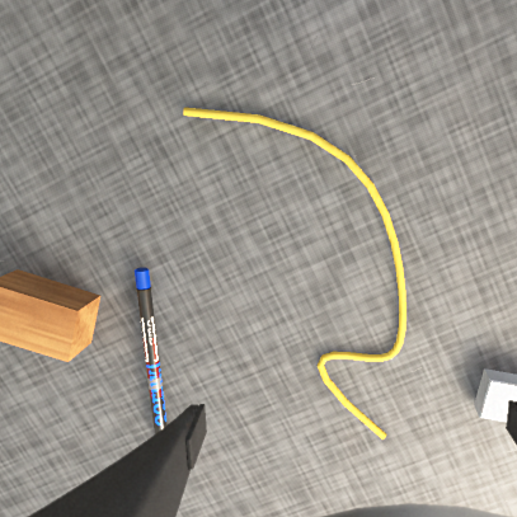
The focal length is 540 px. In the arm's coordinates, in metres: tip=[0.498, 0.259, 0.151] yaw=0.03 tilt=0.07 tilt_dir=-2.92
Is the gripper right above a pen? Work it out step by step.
Pen: pixel (150, 347)
Going straight down, the gripper lands at: (355, 255)
Gap right in the image: about -0.128 m
Gap up in the image: about -0.058 m
Image right, in the arm's axes = (cos(yaw), sin(yaw)) = (cos(0.03), sin(0.03)) = (1.000, 0.030)
Image up, in the arm's axes = (-sin(yaw), cos(yaw)) = (-0.030, 1.000)
Move = gap right * image right + gap up * image up = -0.128 * (1.000, 0.030) + (-0.058) * (-0.030, 1.000) = (-0.126, -0.062) m
Target = tip + move = (0.498, 0.259) + (-0.126, -0.062) = (0.372, 0.197) m
Length of the move = sqrt((-0.126)^2 + (-0.062)^2) = 0.140 m
Lined up (within 0.02 m)? 0.140 >= 0.02, so no
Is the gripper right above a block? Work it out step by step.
Block: pixel (504, 390)
Going straight down, the gripper lands at: (355, 255)
Gap right in the image: about 0.091 m
Gap up in the image: about -0.079 m
Image right, in the arm's axes = (cos(yaw), sin(yaw)) = (cos(0.03), sin(0.03)) = (1.000, 0.030)
Image up, in the arm's axes = (-sin(yaw), cos(yaw)) = (-0.030, 1.000)
Move = gap right * image right + gap up * image up = 0.091 * (1.000, 0.030) + (-0.079) * (-0.030, 1.000) = (0.093, -0.076) m
Target = tip + move = (0.498, 0.259) + (0.093, -0.076) = (0.591, 0.183) m
Length of the move = sqrt(0.093^2 + (-0.076)^2) = 0.120 m
Lined up (within 0.02 m)? 0.120 >= 0.02, so no
